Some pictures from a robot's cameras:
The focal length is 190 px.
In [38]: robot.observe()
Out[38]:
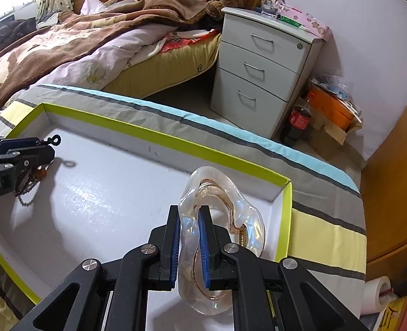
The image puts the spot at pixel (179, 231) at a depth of 4 inches.
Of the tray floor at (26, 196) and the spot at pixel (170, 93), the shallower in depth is the tray floor at (26, 196).
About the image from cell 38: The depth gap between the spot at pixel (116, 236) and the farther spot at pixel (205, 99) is 38 inches.
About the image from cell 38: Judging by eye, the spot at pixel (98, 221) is 5 inches from the camera.
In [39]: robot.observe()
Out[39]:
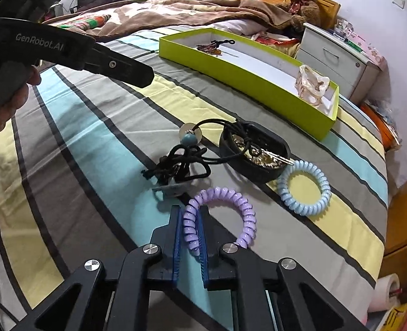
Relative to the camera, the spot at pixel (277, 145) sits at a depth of 6 inches.
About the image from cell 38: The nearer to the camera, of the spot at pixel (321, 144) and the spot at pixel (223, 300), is the spot at pixel (223, 300).
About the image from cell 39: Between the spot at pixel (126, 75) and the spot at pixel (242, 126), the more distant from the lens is the spot at pixel (242, 126).
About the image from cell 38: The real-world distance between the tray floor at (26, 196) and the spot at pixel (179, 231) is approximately 6 inches.
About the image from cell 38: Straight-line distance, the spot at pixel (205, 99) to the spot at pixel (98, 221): 42 inches.
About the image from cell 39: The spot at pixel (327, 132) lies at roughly 7 inches from the camera.
